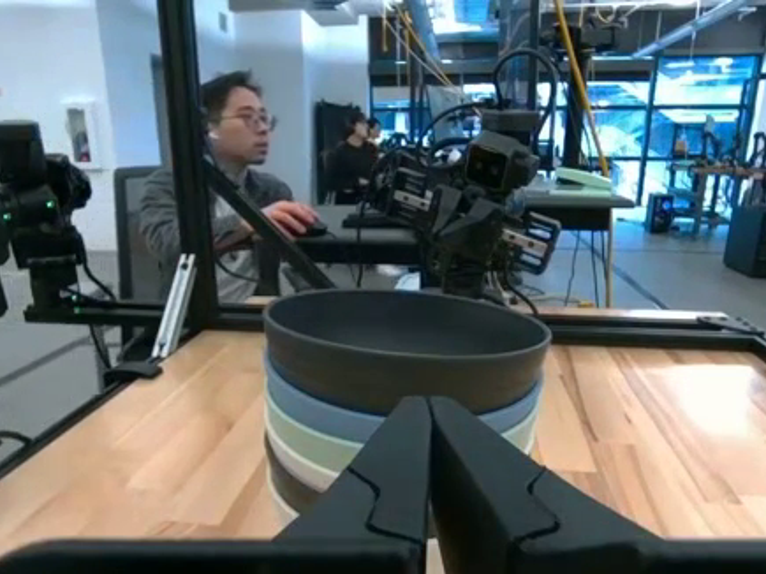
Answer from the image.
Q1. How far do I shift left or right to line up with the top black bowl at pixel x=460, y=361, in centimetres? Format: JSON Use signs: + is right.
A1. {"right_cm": 2.5}

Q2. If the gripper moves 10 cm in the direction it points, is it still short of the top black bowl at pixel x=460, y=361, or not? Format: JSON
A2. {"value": true}

